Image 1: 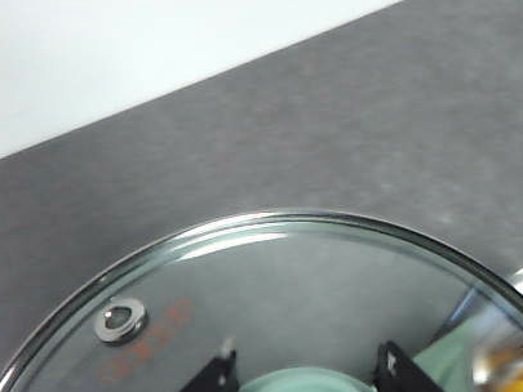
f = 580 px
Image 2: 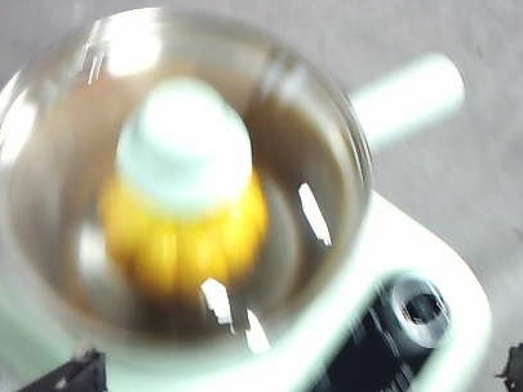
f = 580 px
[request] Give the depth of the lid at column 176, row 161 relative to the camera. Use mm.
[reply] In this image, the depth of the lid at column 176, row 161 is roughly 214 millimeters.
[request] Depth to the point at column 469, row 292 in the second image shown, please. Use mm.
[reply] The distance between the camera and the point at column 469, row 292 in the second image shown comes out to 327 millimeters.
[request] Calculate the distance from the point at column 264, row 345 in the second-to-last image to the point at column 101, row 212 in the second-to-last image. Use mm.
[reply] Between the point at column 264, row 345 in the second-to-last image and the point at column 101, row 212 in the second-to-last image, the distance is 401 millimeters.
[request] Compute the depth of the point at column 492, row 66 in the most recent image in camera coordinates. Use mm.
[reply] From the look of it, the point at column 492, row 66 in the most recent image is 467 millimeters from the camera.
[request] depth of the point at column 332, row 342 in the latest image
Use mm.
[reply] The point at column 332, row 342 in the latest image lies at roughly 308 millimeters from the camera.
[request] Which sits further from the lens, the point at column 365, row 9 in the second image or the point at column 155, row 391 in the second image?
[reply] Between the point at column 155, row 391 in the second image and the point at column 365, row 9 in the second image, the object deeper in the scene is the point at column 365, row 9 in the second image.
